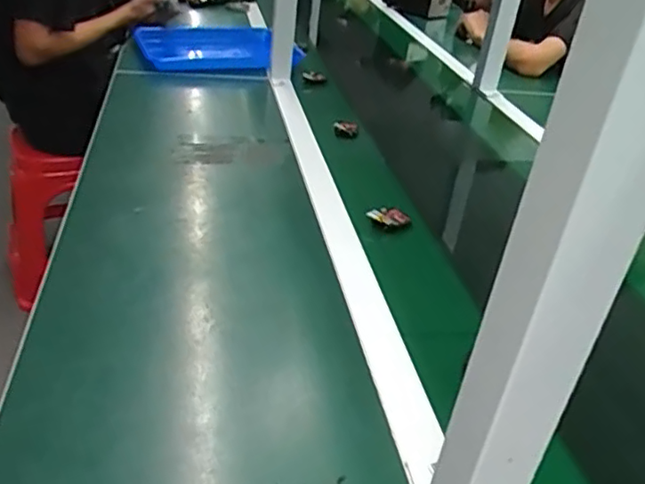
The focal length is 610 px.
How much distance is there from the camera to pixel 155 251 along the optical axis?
2.173 feet

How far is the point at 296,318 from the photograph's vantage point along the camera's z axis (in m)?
0.59

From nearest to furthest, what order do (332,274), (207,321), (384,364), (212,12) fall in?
(207,321) < (332,274) < (384,364) < (212,12)

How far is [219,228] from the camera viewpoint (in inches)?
28.49

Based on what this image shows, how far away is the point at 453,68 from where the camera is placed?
1.76 meters

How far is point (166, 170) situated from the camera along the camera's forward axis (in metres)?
0.83

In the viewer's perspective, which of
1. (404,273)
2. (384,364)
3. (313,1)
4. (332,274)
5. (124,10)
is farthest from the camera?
(313,1)

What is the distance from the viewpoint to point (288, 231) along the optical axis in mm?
715

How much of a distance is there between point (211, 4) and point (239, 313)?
4.305 ft

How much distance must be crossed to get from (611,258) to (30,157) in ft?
4.61

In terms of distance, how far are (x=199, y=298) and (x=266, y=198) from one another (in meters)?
0.23

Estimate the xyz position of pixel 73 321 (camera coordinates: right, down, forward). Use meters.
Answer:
(-0.223, 0.071, 0.543)

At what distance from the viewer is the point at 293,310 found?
23.44 inches

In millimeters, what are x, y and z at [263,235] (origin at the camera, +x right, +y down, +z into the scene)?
(-69, -8, 716)

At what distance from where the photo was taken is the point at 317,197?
3.057 ft

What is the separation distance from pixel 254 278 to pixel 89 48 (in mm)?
872

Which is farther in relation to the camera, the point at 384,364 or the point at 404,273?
the point at 384,364

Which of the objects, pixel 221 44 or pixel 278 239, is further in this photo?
pixel 221 44

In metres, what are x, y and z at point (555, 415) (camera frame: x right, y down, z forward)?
(0.125, 0.093, 0.333)

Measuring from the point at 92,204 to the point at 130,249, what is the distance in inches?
3.85

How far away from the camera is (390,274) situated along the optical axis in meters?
0.69

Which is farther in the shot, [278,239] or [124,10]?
[124,10]

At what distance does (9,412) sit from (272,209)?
39.3 centimetres
